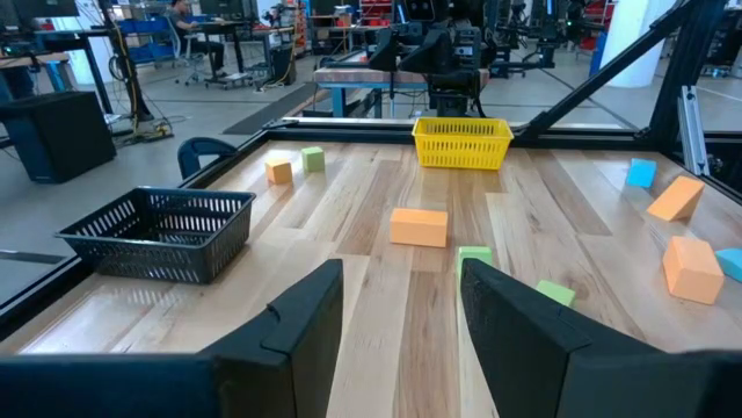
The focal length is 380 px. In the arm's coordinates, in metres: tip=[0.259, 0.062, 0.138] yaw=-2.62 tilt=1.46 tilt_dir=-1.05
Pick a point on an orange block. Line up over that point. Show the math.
Orange block: pixel (693, 274)
Going straight down, the gripper lands: below the picture
Offset right in the picture: about 0.261 m
Offset up in the picture: about 0.171 m
Picture right, in the arm's axes = (cos(yaw), sin(yaw)) = (cos(-2.62), sin(-2.62)) = (-0.867, -0.498)
Picture up, in the arm's axes = (-sin(yaw), cos(yaw)) = (0.498, -0.867)
Move = offset right * picture right + offset up * picture up = 0.261 * (-0.867, -0.498) + 0.171 * (0.498, -0.867) = (-0.141, -0.278) m
Goal = tip + move = (0.259, 0.062) + (-0.141, -0.278) = (0.118, -0.216) m
Distance to move = sqrt((-0.141)^2 + (-0.278)^2) = 0.312 m
Lined up already (within 0.02 m)? 0.312 >= 0.02, so no
